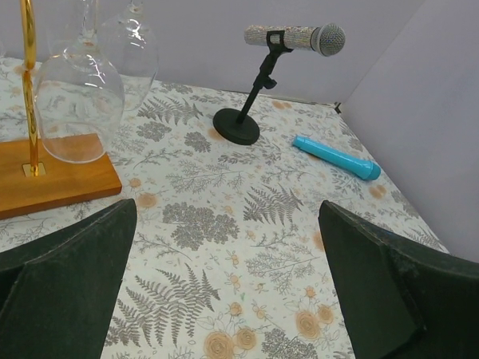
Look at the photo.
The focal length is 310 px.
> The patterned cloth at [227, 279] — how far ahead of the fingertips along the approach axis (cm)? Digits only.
8.9
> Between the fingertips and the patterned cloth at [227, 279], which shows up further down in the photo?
the patterned cloth at [227, 279]
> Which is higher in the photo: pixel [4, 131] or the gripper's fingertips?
pixel [4, 131]
